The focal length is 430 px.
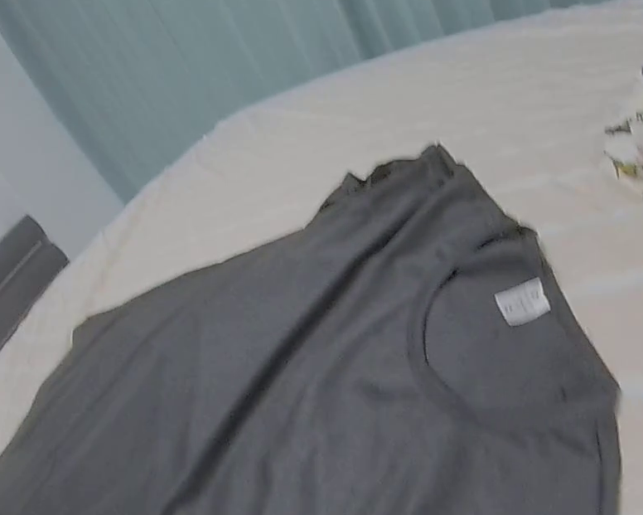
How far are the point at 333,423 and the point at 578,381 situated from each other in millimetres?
147

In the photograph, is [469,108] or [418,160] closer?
[418,160]

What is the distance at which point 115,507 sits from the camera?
287 mm

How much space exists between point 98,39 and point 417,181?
2158mm

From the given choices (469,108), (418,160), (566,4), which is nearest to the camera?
(418,160)

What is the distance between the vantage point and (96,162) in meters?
2.494

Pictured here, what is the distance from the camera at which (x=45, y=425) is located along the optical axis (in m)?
0.452

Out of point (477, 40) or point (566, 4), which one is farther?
point (566, 4)

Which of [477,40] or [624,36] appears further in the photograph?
[477,40]

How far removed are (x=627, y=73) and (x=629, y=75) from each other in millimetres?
13

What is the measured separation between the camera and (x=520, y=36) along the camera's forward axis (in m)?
0.862

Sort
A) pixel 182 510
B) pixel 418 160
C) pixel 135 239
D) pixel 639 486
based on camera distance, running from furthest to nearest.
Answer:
pixel 135 239, pixel 418 160, pixel 182 510, pixel 639 486

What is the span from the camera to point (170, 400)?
35.2 centimetres

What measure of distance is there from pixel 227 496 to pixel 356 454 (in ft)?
0.296

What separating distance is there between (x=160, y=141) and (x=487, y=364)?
7.706 ft

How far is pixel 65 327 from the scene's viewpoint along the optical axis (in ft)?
2.315

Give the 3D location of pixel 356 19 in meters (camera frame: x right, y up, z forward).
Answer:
(0.094, 0.876, 1.535)

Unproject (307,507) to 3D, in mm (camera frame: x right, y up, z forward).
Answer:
(-12, -133, 210)

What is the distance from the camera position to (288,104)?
1214 mm

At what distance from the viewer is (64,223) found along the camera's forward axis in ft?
7.548

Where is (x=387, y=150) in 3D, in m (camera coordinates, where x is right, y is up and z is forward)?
(0.084, 0.144, 0.579)

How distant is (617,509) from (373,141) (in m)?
0.575

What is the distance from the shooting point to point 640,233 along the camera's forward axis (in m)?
0.252
